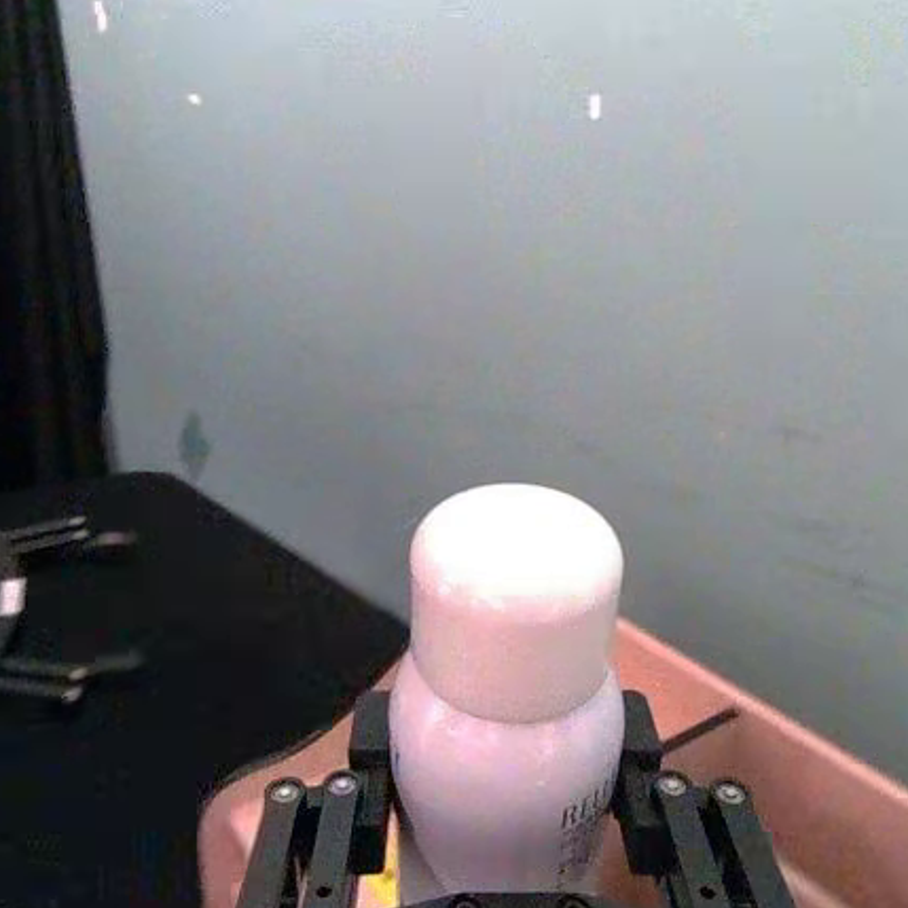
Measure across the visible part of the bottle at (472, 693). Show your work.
Actual span: about 3.8 cm
Edge pixels: (392, 694), (618, 692)
Span in the image = sqrt((618 - 392)^2 + (694 - 692)^2) = 226 px
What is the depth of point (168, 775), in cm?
46.6
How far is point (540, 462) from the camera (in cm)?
50.3
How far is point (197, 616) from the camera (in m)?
0.628
